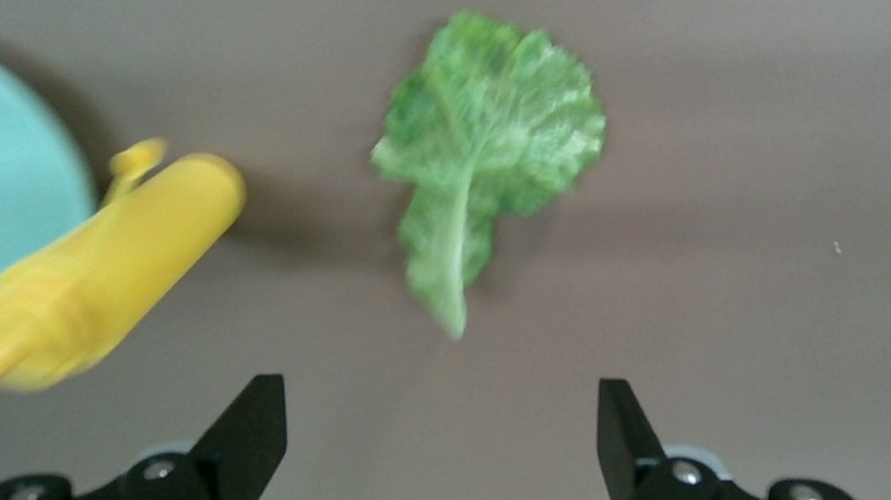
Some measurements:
If a fog effect that thickens with distance were added to this image, which of the green lettuce leaf seen at (496, 125) or the yellow squeeze bottle seen at (75, 298) would stay more clearly visible? Answer: the yellow squeeze bottle
Pulled directly away from the camera, would the yellow squeeze bottle seen at (75, 298) lead the way ahead of the green lettuce leaf seen at (496, 125)? Answer: no
If something is placed just right of the green lettuce leaf seen at (496, 125) in the picture, is it on the side of the green lettuce leaf seen at (496, 125) that faces the yellow squeeze bottle seen at (75, 298)? Answer: no
Which direction of camera yaw, right or left, would bring the yellow squeeze bottle seen at (75, 298) closer to the middle of the image? Answer: left
